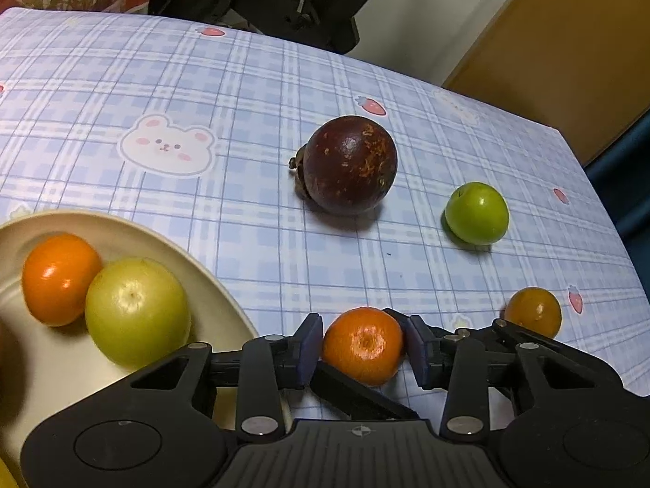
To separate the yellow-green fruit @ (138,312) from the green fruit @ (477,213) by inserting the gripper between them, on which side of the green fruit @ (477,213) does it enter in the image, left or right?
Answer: Left.
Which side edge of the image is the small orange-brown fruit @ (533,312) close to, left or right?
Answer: Right.
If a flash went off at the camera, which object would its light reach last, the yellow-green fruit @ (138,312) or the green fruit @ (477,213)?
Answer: The green fruit.
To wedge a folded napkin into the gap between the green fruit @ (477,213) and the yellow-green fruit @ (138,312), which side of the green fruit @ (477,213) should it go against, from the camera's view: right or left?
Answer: Left.
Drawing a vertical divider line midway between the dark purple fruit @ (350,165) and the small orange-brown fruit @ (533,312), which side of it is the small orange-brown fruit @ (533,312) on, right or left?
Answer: Right.
